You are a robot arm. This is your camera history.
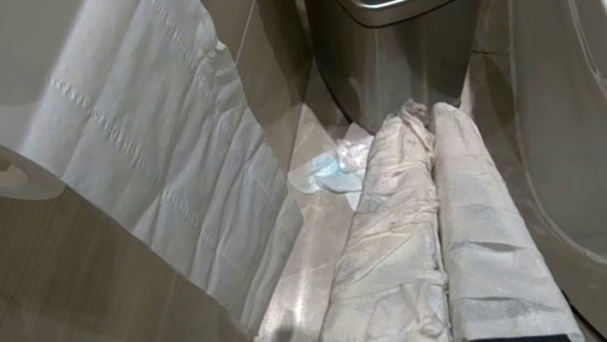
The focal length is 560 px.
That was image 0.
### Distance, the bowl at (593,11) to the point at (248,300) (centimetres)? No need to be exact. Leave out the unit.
34

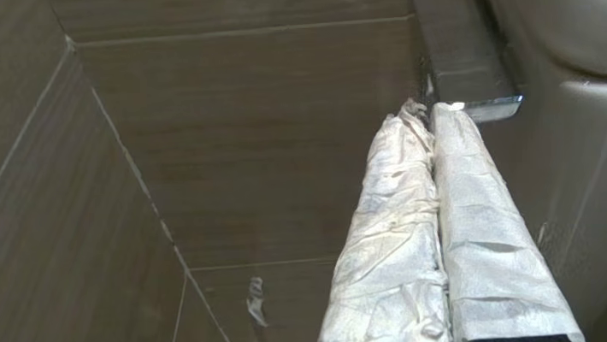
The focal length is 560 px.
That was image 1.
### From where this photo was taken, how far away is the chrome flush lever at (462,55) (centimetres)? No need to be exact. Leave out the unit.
19

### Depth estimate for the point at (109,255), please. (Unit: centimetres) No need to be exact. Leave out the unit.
50

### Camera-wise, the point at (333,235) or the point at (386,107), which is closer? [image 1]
point at (386,107)

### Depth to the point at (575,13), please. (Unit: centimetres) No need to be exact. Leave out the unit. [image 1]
14

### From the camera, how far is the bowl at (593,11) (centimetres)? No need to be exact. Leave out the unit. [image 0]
41

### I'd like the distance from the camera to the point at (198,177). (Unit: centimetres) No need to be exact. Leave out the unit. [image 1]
57

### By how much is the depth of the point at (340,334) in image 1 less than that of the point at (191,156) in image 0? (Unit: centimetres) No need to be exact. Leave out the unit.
18

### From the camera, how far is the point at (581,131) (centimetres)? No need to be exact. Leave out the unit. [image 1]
16

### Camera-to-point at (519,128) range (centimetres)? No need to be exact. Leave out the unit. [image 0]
82

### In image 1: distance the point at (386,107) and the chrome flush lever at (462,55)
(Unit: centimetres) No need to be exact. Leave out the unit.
31

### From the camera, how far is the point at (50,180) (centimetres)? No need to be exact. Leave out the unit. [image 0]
18

